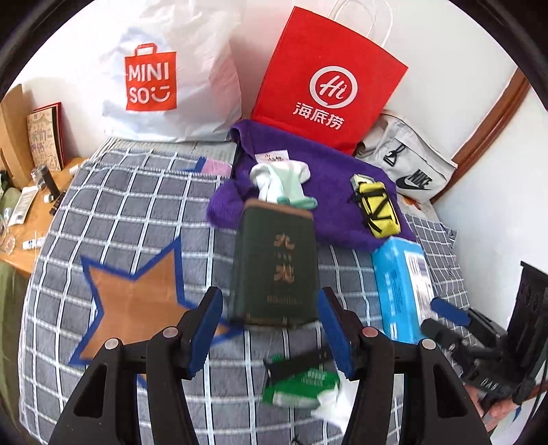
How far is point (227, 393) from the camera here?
161 millimetres

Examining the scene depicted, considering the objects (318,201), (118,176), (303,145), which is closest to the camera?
(118,176)

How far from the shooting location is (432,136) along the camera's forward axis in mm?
458

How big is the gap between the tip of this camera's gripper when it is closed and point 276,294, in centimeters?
4.3

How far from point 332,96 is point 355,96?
4.2cm

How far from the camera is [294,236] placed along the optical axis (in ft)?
0.68

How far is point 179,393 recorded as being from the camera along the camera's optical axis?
0.05 m

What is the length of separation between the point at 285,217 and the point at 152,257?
153mm

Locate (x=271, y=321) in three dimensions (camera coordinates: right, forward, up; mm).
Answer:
(1, 172, -72)

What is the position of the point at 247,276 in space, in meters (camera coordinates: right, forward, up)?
(-0.019, 0.173, -0.032)

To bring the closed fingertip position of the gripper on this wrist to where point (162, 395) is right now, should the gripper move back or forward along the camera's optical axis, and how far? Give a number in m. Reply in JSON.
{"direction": "back", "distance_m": 0.087}

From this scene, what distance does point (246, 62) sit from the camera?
12.22 inches

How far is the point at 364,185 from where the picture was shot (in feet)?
1.11

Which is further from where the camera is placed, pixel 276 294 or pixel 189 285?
pixel 189 285

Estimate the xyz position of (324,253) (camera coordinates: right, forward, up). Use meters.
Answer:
(0.075, 0.288, -0.022)

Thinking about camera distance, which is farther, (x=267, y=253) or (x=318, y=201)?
(x=318, y=201)

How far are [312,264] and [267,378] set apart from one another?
125 millimetres

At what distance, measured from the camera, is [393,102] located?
38.8cm

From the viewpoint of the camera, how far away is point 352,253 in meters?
0.31

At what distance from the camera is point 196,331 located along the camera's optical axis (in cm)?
7.7

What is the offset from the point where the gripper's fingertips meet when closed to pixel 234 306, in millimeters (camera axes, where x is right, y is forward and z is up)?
(-29, 32, -20)

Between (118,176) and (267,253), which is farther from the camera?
(118,176)

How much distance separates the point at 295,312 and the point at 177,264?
0.14 m

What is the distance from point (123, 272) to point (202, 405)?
159mm

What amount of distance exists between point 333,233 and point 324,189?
11.9 centimetres

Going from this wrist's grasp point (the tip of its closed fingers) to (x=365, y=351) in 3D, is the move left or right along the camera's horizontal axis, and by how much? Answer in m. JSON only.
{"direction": "right", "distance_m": 0.037}

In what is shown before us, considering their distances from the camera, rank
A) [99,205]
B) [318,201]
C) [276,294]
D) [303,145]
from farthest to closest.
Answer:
[303,145]
[318,201]
[99,205]
[276,294]
